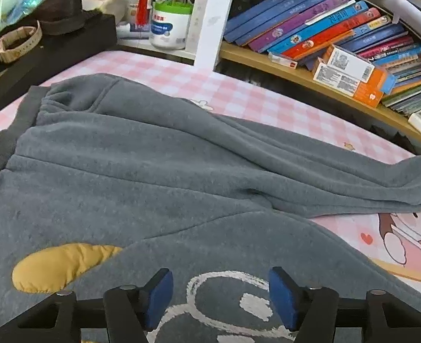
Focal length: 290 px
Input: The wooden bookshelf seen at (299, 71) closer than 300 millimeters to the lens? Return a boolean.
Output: False
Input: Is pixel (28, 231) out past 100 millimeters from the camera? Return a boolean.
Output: True
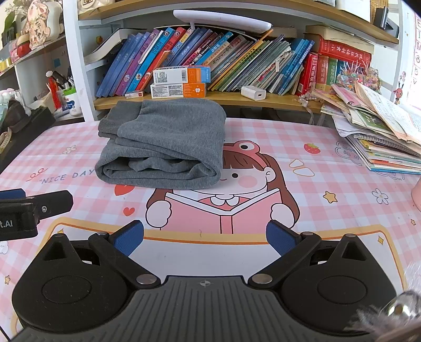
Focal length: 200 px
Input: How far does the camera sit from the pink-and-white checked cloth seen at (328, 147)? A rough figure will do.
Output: Approx. 364 millimeters
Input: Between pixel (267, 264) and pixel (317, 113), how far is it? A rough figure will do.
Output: Approx. 438 millimeters
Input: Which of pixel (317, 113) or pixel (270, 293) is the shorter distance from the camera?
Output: Pixel (270, 293)
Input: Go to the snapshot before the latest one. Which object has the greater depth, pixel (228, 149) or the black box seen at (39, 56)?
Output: The black box seen at (39, 56)
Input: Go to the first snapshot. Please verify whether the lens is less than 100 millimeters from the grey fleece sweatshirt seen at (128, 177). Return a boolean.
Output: False
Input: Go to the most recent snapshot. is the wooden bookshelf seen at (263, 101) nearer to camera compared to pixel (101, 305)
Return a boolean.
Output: False
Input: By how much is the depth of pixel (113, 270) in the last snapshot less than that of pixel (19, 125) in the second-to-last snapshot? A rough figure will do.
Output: 190 millimeters
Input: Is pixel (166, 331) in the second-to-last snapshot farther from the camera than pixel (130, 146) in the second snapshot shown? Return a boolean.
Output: False
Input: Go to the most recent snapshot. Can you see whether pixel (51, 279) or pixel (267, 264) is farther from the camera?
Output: Pixel (267, 264)
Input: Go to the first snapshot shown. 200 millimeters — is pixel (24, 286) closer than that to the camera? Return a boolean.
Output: True
